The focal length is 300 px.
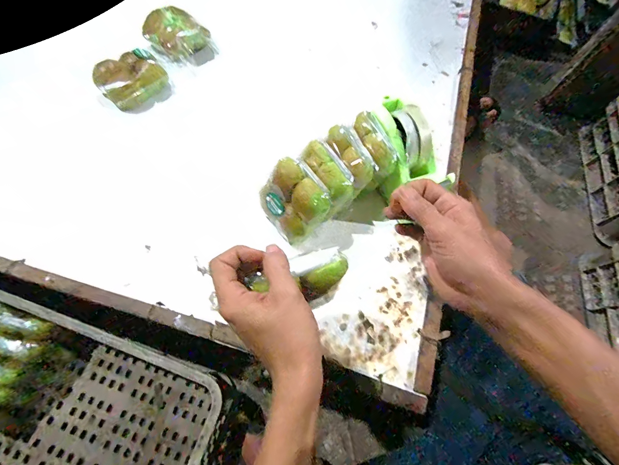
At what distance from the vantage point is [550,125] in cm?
96.7

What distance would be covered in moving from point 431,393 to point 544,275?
593 millimetres

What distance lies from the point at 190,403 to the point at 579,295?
3.109ft

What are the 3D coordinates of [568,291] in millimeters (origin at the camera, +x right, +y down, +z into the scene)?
(655, 149, 752)

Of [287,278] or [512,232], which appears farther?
[512,232]

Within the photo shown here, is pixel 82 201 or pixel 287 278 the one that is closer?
pixel 287 278

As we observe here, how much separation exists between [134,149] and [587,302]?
106.9 cm

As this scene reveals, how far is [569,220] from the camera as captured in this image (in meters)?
0.841

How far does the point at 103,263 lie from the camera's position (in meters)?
0.441

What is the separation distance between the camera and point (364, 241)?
0.483 metres

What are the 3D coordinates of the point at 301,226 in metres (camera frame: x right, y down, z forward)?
(-0.011, -0.009, 0.427)

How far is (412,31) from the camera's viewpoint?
702 mm

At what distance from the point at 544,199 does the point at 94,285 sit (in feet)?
3.594

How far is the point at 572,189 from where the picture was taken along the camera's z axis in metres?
0.853

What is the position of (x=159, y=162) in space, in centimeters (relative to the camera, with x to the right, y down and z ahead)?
(-26.7, -12.5, 54.9)

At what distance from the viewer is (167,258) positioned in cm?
45.2

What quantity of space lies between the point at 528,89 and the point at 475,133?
323 millimetres

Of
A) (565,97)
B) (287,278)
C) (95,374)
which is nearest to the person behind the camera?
(287,278)

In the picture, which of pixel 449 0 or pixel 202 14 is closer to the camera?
pixel 202 14

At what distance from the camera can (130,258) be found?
447 mm

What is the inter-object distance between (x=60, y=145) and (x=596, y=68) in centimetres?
130.9

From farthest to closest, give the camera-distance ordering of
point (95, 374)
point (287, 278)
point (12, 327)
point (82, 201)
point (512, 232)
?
point (512, 232)
point (95, 374)
point (12, 327)
point (82, 201)
point (287, 278)

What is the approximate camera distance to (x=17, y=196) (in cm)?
50.5
